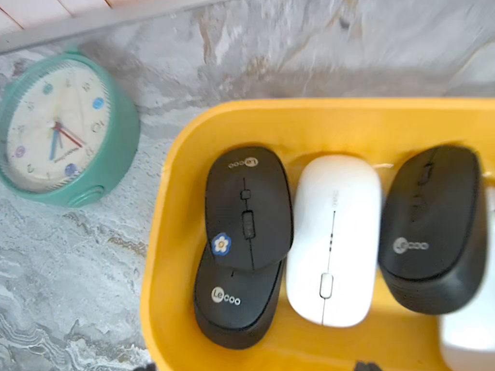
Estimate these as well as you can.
If the green clock slid steadily rightward across the picture while the white mouse near (331,259) stayed put, would their side-to-side gap shrink at first?
yes
To bring the black mouse near (434,214) horizontally closer to the green clock, is moving it leftward in the image the wrong way?
no
Would a block dropped immediately to the image-left of the white mouse near (331,259) crowd the space between the white mouse near (331,259) and the black mouse near (434,214)?
no
